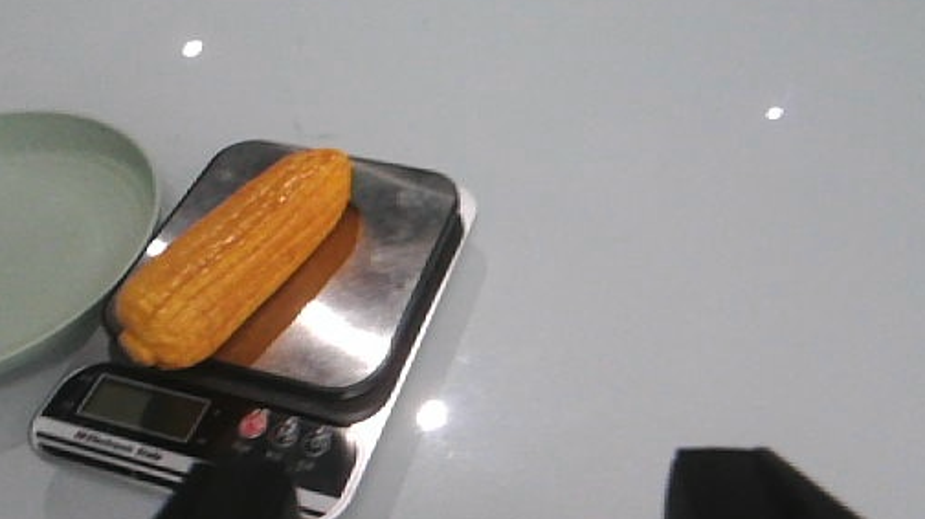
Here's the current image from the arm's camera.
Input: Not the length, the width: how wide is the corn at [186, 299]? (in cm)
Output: 4.3
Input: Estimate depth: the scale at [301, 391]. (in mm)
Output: 382
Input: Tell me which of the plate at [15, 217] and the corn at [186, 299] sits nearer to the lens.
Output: corn
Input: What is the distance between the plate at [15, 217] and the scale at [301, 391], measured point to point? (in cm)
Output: 22.7
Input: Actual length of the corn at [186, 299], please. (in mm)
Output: 130
